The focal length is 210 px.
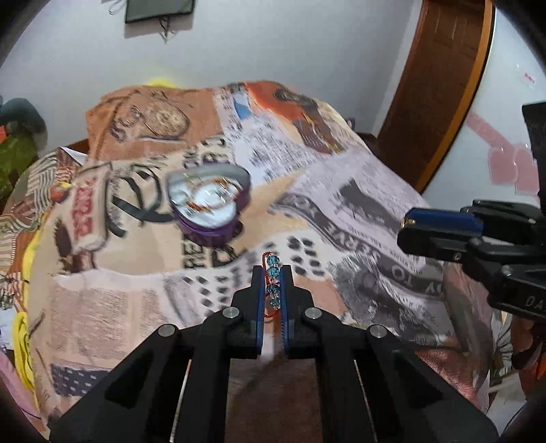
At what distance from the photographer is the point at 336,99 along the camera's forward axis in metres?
1.564

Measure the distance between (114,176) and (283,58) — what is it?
142.7 centimetres

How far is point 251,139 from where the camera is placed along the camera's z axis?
36.2 centimetres

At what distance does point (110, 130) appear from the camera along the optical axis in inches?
13.55

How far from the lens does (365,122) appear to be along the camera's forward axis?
1.891 meters

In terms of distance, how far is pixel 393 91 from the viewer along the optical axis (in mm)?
1565

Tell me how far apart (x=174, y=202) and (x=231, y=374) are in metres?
0.176

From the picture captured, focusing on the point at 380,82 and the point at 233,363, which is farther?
the point at 380,82

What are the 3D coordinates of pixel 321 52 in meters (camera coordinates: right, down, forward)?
(0.362, -1.251, 1.169)

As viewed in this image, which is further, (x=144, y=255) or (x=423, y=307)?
(x=144, y=255)

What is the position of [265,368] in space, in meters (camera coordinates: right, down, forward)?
(-0.005, 0.091, 0.104)

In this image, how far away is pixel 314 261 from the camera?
17.6 cm

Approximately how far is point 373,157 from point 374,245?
27.6cm

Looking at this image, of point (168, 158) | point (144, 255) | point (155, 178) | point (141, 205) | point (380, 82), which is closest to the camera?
point (144, 255)

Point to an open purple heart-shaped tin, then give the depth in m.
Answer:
(208, 201), 0.217 m

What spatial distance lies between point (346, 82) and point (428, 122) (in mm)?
806

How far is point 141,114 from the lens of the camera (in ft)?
1.280

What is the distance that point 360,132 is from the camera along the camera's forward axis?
197.7cm
